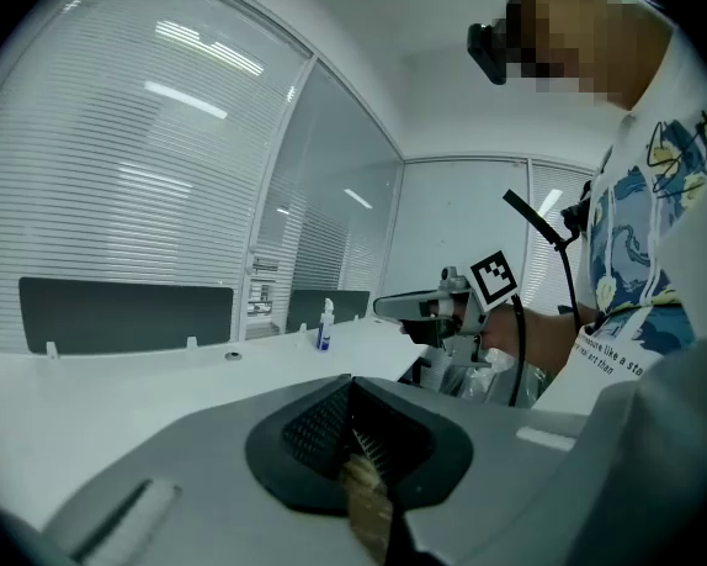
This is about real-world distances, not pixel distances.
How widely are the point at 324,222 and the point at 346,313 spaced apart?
2.164 ft

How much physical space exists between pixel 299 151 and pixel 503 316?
3.474 feet

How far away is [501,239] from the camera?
1217 mm

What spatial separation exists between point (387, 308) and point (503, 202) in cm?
165.7

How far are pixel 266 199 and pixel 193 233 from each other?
34.6 cm

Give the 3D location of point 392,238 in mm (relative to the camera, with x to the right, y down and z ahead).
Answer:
(368, -422, 1718)

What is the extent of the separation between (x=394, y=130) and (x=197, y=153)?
170.5cm

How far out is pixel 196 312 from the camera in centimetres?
56.3

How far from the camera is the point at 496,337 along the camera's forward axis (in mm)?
220

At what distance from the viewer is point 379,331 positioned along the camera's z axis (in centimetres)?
134.9

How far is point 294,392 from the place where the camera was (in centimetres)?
8.0

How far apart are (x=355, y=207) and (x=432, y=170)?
951 mm

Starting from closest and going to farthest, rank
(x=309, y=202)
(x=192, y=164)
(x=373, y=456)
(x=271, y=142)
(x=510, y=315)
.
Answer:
(x=373, y=456) < (x=510, y=315) < (x=192, y=164) < (x=271, y=142) < (x=309, y=202)

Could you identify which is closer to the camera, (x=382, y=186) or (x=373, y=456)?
(x=373, y=456)

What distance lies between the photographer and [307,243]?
98.2 cm

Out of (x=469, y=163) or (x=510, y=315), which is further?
(x=469, y=163)

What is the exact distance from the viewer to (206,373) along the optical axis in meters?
0.473

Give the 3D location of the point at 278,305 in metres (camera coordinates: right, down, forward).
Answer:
(-0.380, 0.113, 0.904)

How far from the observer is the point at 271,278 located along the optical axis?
844 millimetres

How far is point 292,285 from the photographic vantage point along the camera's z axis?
95.1 centimetres

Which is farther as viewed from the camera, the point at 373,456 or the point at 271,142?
the point at 271,142

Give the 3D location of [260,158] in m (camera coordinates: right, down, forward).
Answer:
(-0.407, -0.551, 0.680)

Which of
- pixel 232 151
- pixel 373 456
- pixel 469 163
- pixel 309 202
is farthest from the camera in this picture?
pixel 469 163
